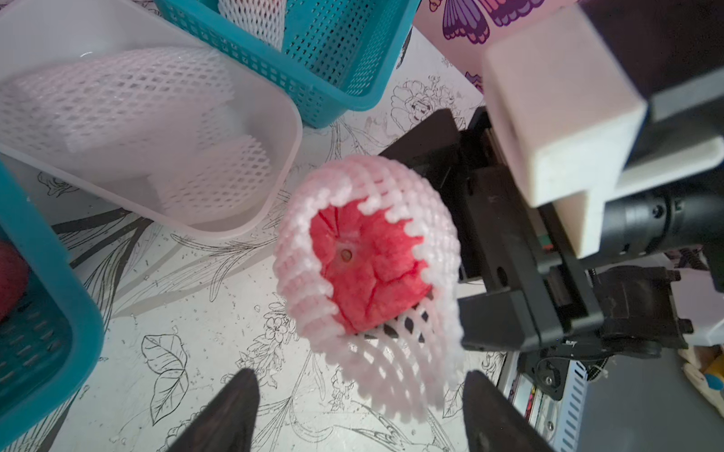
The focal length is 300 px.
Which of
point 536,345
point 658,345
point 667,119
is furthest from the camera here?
point 658,345

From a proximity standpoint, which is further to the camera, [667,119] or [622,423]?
[622,423]

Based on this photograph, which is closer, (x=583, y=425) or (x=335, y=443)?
(x=335, y=443)

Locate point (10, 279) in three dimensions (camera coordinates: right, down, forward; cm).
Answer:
(-24.2, 3.5, 21.2)

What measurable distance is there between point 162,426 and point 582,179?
1.074 ft

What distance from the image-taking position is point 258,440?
278mm

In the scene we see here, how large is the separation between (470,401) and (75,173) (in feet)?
0.967

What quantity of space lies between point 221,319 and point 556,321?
27.5 centimetres

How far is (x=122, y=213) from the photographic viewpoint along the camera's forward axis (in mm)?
283

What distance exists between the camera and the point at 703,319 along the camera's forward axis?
29.0 cm

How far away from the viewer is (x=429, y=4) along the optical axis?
1.743 ft

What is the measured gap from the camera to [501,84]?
68 mm

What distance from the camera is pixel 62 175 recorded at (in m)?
0.218

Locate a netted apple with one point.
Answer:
[366,258]

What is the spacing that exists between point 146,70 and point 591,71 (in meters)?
0.300

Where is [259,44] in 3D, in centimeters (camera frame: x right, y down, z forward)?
(-9.0, -15.1, 26.5)

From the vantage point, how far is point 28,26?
247 mm

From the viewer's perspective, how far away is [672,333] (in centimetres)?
30.2
